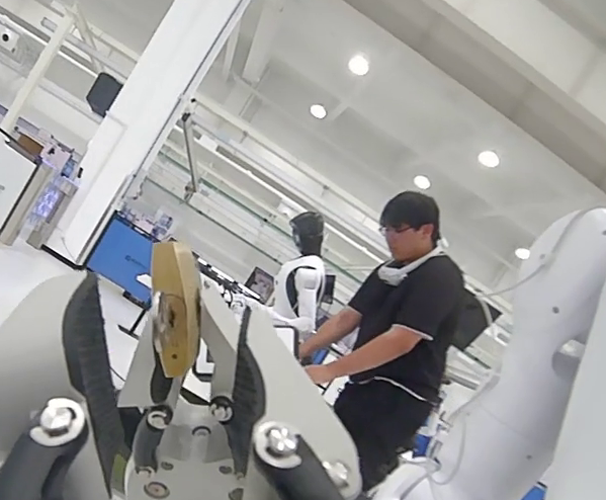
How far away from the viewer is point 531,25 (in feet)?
12.91

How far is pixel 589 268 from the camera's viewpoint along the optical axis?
0.45 m

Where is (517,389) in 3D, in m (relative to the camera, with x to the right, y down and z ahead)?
(0.197, 0.129, 0.477)

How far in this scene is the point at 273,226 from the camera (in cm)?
670.4

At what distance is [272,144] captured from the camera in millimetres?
6690

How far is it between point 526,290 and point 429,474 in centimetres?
20.7

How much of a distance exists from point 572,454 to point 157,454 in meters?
0.24

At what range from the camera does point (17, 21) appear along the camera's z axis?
5567mm

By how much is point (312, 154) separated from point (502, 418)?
21.419ft

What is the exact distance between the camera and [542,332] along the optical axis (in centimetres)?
47.0

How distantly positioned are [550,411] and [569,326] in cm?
7.9

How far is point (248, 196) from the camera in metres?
6.70

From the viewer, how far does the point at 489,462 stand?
0.48 meters

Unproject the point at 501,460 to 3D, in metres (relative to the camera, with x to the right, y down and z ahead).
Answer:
(0.188, 0.198, 0.476)

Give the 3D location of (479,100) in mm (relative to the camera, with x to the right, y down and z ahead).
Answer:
(1542, -1312, 4943)

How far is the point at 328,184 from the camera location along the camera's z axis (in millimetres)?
6815
